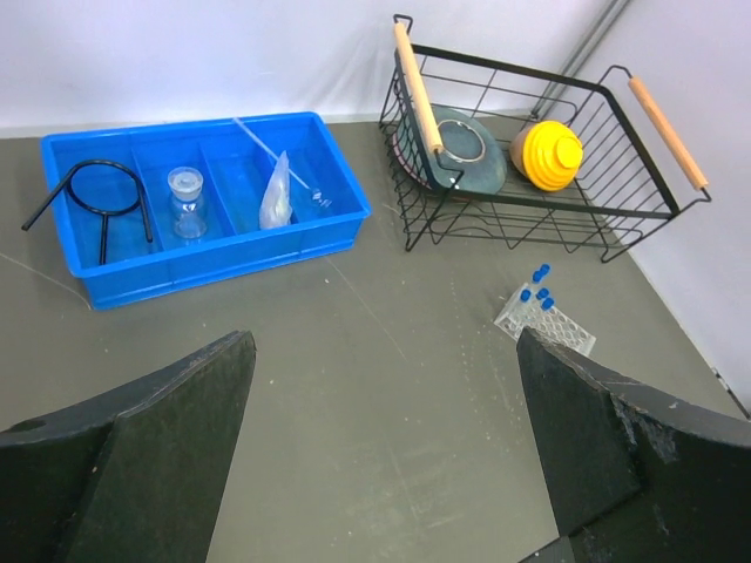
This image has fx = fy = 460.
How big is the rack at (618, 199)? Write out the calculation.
Real size ≈ 48.7 cm
Opposite edges: (385, 146), (695, 164)
Size in pixels = sqrt((695 - 385)^2 + (164 - 146)^2) = 311 px
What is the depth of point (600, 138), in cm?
89.6
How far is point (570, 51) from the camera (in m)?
0.930
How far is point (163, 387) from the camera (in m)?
0.094
